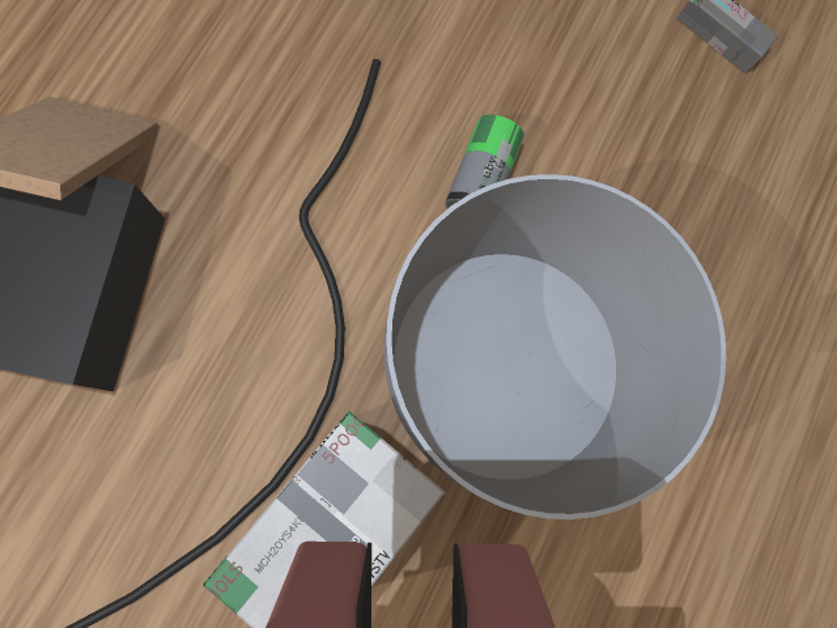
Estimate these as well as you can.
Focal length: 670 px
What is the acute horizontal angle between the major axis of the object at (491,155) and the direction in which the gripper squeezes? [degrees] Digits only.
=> 70
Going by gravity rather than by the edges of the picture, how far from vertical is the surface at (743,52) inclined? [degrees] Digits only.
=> 0
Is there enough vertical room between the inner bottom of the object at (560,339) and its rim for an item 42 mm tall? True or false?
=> True.
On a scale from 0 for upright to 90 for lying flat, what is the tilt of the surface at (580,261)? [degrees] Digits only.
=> 7
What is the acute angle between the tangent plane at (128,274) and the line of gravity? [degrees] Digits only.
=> 0
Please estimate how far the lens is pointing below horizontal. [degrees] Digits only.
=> 78
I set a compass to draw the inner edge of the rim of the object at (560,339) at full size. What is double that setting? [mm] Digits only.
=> 128
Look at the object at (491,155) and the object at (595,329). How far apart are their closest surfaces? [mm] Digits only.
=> 11
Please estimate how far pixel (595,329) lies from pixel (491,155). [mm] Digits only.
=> 105
